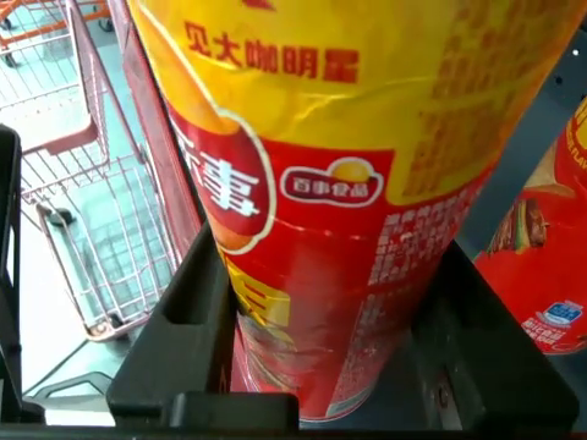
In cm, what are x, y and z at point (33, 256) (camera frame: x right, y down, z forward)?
(-85.3, 11.9, 130.1)

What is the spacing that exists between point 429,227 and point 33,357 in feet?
4.42

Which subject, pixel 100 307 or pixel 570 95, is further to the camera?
pixel 100 307

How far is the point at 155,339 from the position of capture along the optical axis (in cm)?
8.0

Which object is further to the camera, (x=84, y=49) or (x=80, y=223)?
(x=80, y=223)

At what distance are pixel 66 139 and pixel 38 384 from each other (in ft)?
2.65

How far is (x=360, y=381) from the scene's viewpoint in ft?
0.40

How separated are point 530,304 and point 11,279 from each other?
0.44 m

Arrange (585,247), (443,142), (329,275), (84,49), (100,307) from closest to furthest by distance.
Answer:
(443,142) < (329,275) < (585,247) < (84,49) < (100,307)

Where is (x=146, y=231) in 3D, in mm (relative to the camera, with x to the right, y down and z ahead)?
(-480, 38, 1303)

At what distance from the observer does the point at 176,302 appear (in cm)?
8.9

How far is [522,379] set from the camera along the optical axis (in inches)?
2.85

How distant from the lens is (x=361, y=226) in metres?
0.07

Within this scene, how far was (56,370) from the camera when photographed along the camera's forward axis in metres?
1.09

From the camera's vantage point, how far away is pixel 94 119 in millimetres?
651

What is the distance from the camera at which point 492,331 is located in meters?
0.08

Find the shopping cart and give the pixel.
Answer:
[77,182]

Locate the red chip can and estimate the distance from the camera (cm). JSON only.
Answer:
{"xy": [335, 220], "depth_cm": 6.4}

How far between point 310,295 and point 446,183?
0.03m
